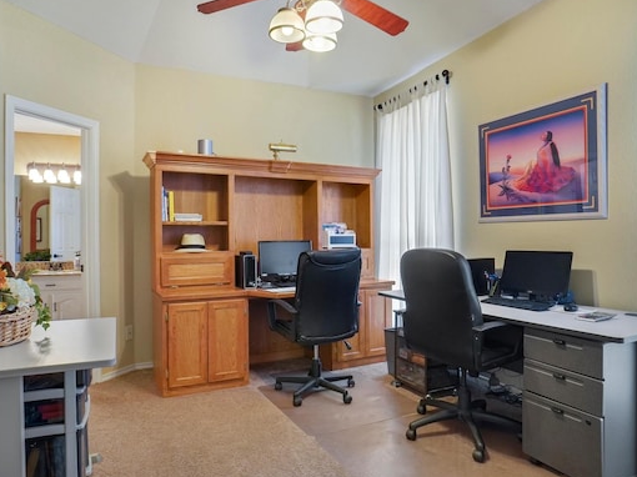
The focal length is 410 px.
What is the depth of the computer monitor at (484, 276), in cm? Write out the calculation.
Edge pixels: (482, 257), (482, 296)
True size: about 28.6 cm
Apparent size = 296 - 257 = 39 px
Depth = focal length * true size / apparent size = 410 * 28.6 / 39 = 300.7 cm
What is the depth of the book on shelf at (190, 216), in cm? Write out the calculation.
Edge pixels: (174, 217), (202, 217)
True size: about 23.6 cm
Apparent size = 202 - 174 = 28 px
Depth = focal length * true size / apparent size = 410 * 23.6 / 28 = 345.6 cm
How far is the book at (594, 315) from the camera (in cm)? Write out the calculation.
Edge pixels: (577, 316), (615, 316)
True size: about 19.8 cm
Apparent size = 615 - 577 = 38 px
Depth = focal length * true size / apparent size = 410 * 19.8 / 38 = 213.6 cm
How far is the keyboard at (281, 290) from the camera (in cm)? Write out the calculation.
Edge pixels: (263, 289), (295, 289)
True size: about 26.5 cm
Apparent size = 295 - 263 = 32 px
Depth = focal length * true size / apparent size = 410 * 26.5 / 32 = 339.5 cm
